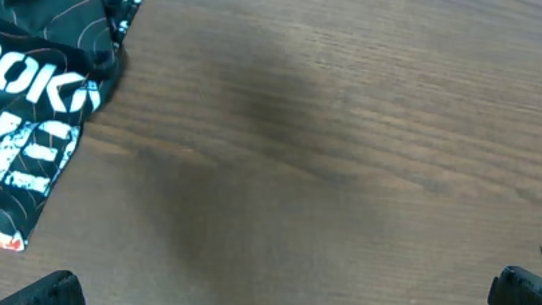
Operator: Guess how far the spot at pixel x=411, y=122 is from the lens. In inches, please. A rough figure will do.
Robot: It's 14 inches away.
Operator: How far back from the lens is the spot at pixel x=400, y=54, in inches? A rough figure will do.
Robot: 15 inches.
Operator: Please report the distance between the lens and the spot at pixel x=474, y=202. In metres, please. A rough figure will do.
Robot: Maybe 0.34 metres.
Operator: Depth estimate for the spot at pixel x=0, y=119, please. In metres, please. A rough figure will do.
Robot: Maybe 0.28 metres.
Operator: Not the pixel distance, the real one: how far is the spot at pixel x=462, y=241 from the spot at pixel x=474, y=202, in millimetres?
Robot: About 34 millimetres, straight-line.
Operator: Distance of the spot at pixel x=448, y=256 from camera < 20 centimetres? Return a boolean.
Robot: false
